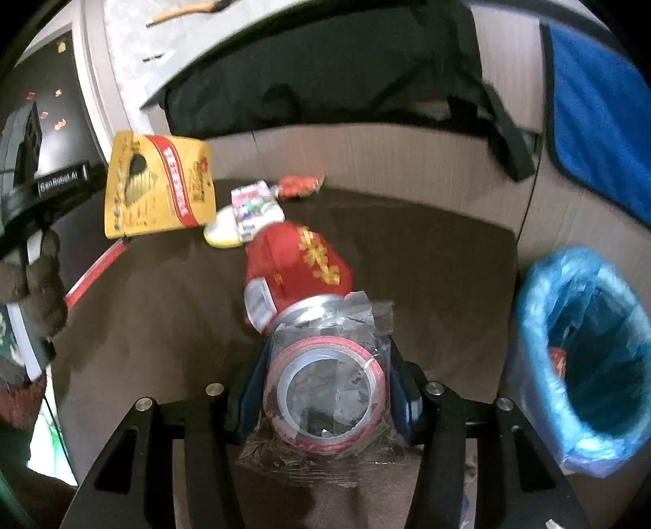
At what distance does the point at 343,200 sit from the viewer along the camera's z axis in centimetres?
33.3

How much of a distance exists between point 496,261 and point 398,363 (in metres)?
0.199

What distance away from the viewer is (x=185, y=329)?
220 millimetres

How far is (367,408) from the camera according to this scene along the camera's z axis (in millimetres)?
87

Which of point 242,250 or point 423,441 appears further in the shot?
point 242,250

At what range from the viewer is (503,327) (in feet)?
0.543

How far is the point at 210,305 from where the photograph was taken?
0.781 ft

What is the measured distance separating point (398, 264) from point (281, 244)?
0.113 meters

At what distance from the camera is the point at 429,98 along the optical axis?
7.84 inches

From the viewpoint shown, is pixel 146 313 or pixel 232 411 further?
pixel 146 313

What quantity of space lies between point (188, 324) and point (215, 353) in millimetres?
54

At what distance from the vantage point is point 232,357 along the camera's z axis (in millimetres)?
193

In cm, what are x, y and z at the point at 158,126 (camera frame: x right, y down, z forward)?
(-50.8, -45.7, 54.2)

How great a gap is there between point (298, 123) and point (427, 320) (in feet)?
1.052

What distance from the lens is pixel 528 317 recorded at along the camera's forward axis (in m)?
0.154

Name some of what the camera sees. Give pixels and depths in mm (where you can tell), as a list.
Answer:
- small white packet (256,203): 287 mm
- blue bag (586,357)
- clear wrapper (325,391)
- yellow wrapper (159,187): 194 mm
- red packet (300,264): 189 mm
- table (162,309): 246 mm

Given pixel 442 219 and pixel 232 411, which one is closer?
pixel 232 411

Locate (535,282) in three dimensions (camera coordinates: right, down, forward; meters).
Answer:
(0.203, 0.007, 0.176)
